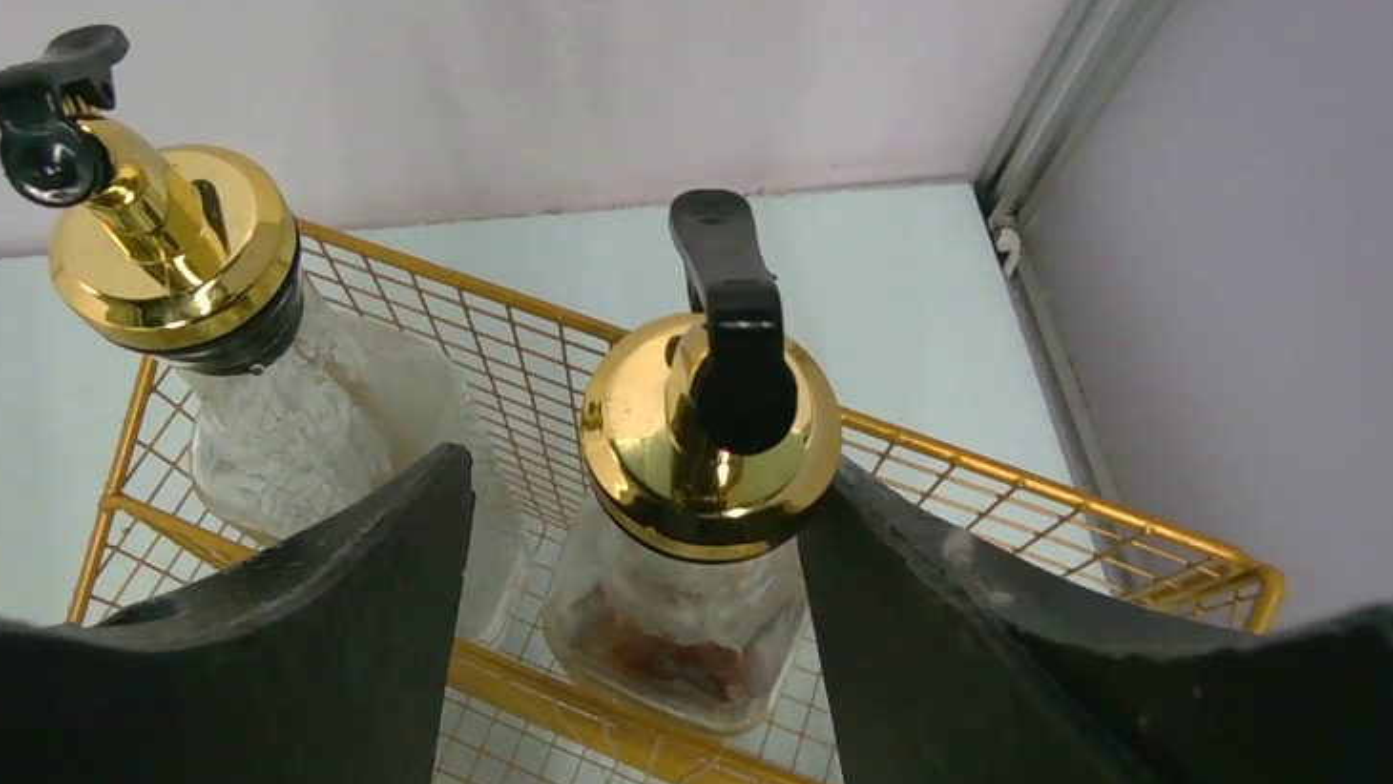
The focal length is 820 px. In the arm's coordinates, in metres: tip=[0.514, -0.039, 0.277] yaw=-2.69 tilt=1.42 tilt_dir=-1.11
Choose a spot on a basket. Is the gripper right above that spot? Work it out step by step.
Basket: pixel (552, 752)
Where the gripper would land: (631, 460)
Error right in the picture ≈ -0.043 m
Error up in the picture ≈ -0.026 m
Picture right, in the arm's axes = (cos(yaw), sin(yaw)) = (cos(-2.69), sin(-2.69)) = (-0.900, -0.436)
Picture up, in the arm's axes = (-sin(yaw), cos(yaw)) = (0.436, -0.900)
Move = error right · picture right + error up · picture up = -0.043 · (-0.900, -0.436) + (-0.026) · (0.436, -0.900) = (0.027, 0.042) m
New position = tip + move = (0.514, -0.039) + (0.027, 0.042) = (0.541, 0.003) m
Distance to move = √(0.027² + 0.042²) = 0.050 m
Lined up (within 0.02 m)? 0.050 ≥ 0.02, so no
